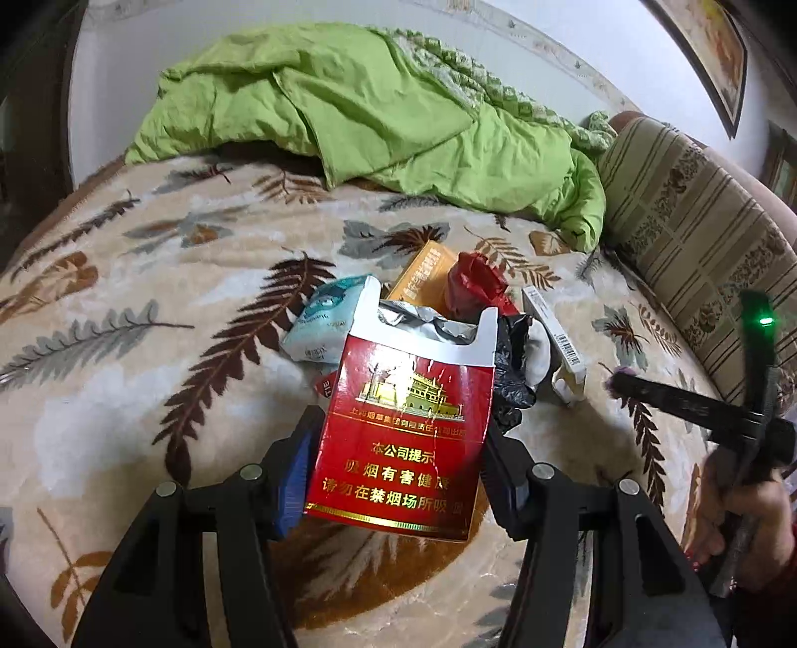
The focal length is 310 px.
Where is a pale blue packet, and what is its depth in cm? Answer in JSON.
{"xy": [324, 324], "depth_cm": 19.0}
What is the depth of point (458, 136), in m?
0.516
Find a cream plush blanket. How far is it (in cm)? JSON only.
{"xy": [209, 279], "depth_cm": 22.8}
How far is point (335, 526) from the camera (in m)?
0.131
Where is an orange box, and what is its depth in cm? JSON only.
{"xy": [424, 274], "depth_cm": 22.4}
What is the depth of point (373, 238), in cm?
34.8
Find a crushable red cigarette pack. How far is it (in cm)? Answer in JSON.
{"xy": [399, 439], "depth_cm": 9.1}
